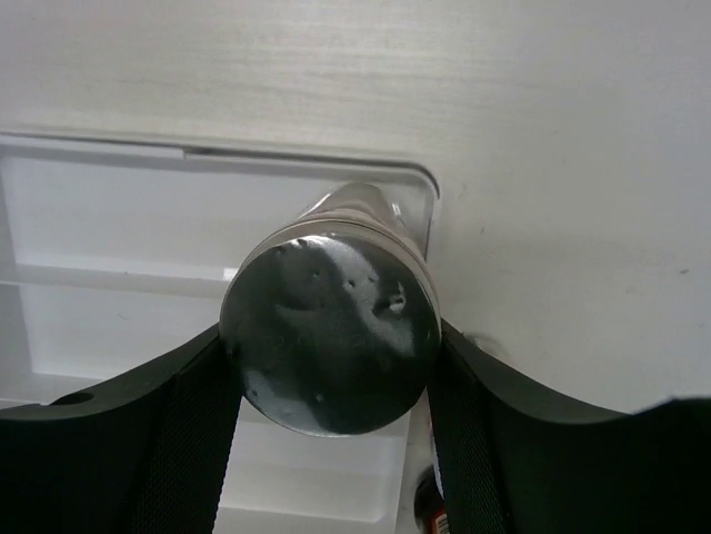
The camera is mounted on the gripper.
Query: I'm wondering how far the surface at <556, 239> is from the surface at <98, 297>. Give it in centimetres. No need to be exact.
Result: 30 centimetres
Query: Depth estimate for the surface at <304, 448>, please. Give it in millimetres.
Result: 315 millimetres
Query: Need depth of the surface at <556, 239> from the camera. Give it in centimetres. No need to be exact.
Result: 27 centimetres
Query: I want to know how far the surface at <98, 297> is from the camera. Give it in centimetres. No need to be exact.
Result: 29 centimetres
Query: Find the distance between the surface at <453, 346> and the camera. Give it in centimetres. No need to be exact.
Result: 11 centimetres
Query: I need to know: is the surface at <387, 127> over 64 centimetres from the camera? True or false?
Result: False
